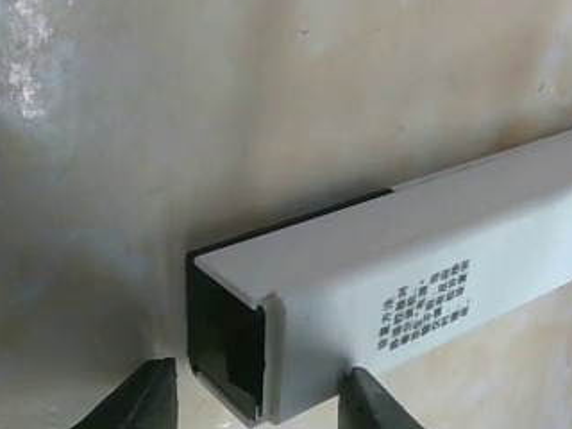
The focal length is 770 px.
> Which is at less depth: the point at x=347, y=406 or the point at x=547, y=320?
the point at x=347, y=406
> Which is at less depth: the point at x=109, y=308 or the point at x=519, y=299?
the point at x=109, y=308
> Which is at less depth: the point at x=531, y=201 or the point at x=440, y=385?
the point at x=531, y=201
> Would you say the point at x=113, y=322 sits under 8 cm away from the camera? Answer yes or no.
no
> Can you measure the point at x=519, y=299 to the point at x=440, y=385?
around 5.3 cm
